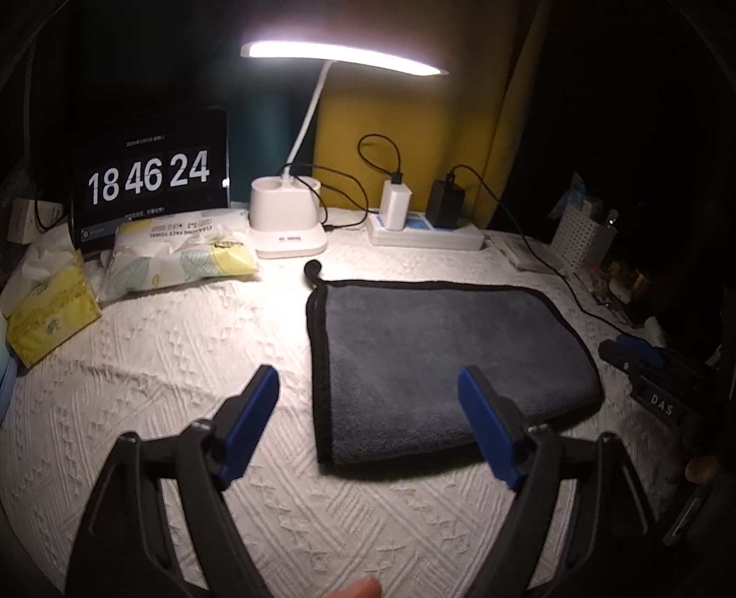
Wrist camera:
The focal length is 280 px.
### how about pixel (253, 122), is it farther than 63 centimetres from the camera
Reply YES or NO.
NO

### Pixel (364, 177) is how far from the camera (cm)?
40.9 centimetres or so.

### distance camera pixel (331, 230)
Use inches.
Roughly 15.6 inches.

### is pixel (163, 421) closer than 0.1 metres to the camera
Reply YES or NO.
NO

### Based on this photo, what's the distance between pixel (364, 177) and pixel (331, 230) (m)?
I get 0.100 metres.

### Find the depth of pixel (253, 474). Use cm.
Maybe 14.7 centimetres.

